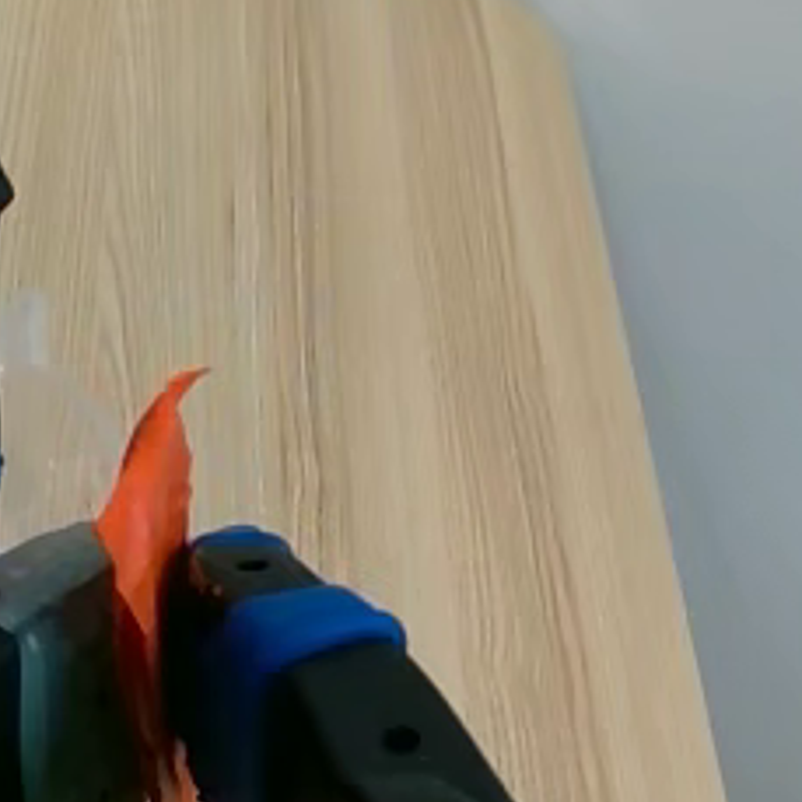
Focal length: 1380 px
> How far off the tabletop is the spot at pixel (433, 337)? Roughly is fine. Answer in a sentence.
Measured up from the tabletop, the spot at pixel (433, 337) is at 0 millimetres.
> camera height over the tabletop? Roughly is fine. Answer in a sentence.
The lens's height over the tabletop is 395 millimetres.
